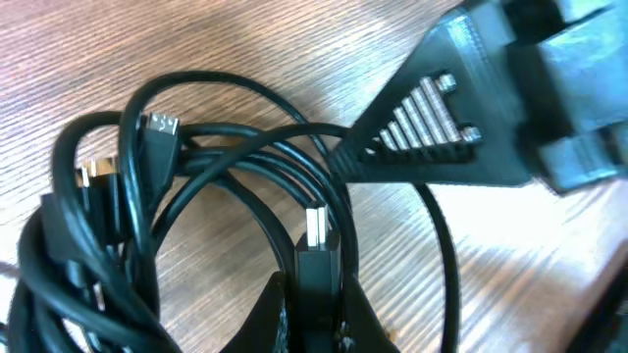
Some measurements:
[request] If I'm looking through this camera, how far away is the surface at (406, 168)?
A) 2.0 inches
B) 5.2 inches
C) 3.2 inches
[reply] B)
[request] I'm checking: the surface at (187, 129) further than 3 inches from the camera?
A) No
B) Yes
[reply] B)
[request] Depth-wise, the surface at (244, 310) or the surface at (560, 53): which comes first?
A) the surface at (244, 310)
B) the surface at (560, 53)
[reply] B)
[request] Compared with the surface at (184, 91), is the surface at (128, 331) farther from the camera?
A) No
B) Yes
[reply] A)
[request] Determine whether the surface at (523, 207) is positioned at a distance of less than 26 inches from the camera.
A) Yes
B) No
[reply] A)
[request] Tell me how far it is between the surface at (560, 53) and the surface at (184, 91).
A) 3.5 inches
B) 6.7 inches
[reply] B)
